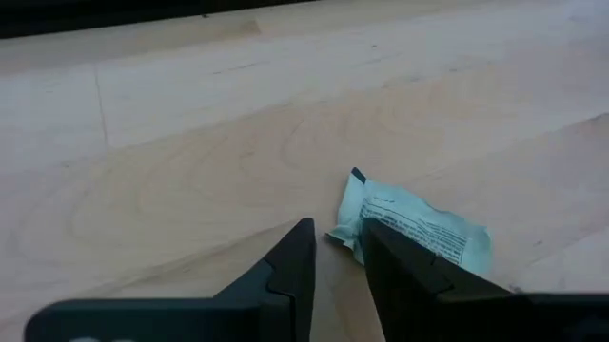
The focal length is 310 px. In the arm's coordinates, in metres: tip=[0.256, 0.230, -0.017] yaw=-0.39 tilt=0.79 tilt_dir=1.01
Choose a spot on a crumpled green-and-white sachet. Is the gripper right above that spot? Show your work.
Crumpled green-and-white sachet: at (413, 223)
Spot straight below the gripper: (335, 228)
Offset right in the picture ≈ 0.020 m
Offset up in the picture ≈ -0.002 m
Picture right, in the arm's axes = (cos(yaw), sin(yaw)) = (cos(-0.39), sin(-0.39)) = (0.925, -0.380)
Picture up, in the arm's axes = (-sin(yaw), cos(yaw)) = (0.380, 0.925)
Move = offset right × picture right + offset up × picture up = 0.020 × (0.925, -0.380) + (-0.002) × (0.380, 0.925) = (0.018, -0.009) m
Target = tip + move = (0.256, 0.230) + (0.018, -0.009) = (0.274, 0.221) m
Distance to move = √(0.018² + (-0.009)²) = 0.02012 m
Lined up (within 0.02 m)? 0.02012 ≥ 0.02, so no
